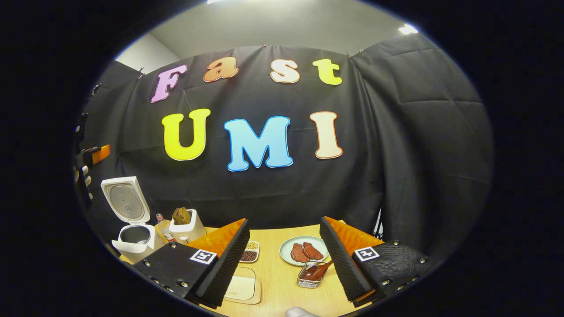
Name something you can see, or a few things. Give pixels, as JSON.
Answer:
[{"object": "chopstick holder", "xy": [311, 275]}, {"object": "table", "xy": [282, 281]}]

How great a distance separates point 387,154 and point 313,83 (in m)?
0.680

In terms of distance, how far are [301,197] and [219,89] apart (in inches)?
33.47

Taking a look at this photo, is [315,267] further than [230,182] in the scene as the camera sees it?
No

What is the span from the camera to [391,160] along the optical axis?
65.6 centimetres

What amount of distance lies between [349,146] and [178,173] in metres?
1.025

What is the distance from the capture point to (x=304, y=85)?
0.761 m

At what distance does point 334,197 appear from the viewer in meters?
0.781

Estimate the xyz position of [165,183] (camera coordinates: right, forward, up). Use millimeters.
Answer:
(-693, 614, -149)

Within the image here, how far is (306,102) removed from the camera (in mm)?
763

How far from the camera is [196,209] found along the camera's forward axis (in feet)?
2.154

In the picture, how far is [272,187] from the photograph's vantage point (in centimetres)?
73.5

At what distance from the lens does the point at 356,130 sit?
0.800 metres

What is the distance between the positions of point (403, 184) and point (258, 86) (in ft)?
3.415

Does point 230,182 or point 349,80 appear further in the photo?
point 349,80

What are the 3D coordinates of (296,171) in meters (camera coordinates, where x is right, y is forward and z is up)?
(0.073, 0.754, -0.057)

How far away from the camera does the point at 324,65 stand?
31.50 inches

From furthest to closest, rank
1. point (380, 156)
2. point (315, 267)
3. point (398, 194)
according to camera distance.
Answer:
1. point (380, 156)
2. point (398, 194)
3. point (315, 267)
